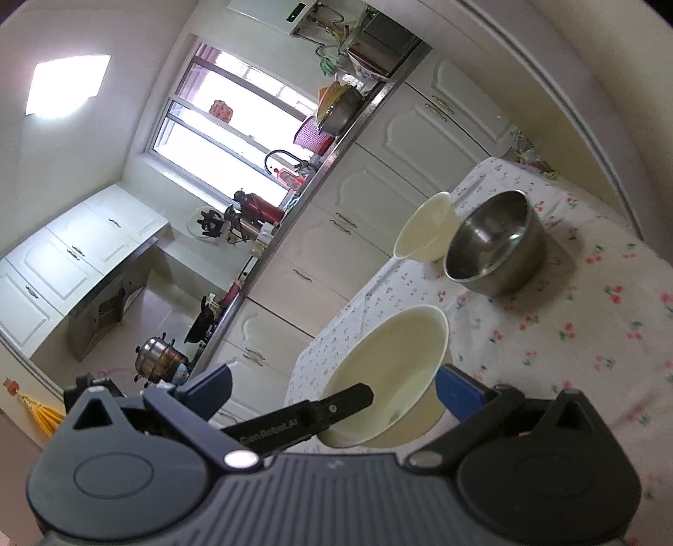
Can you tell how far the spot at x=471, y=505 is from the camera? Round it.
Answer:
4 cm.
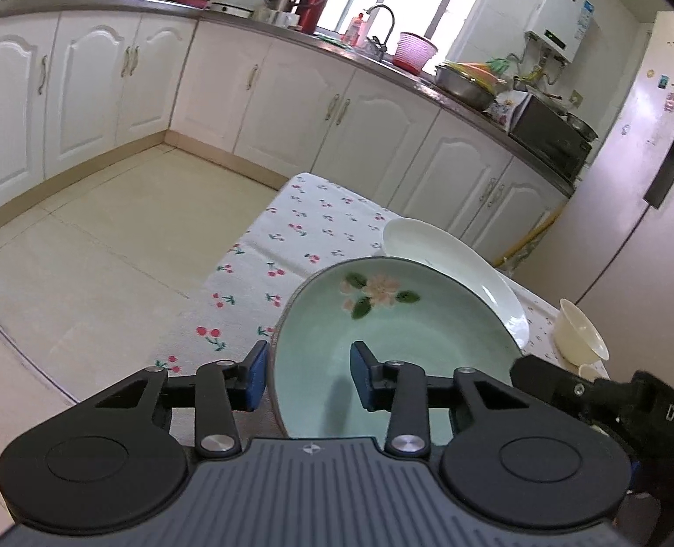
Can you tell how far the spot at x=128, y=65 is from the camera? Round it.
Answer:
85 cm.
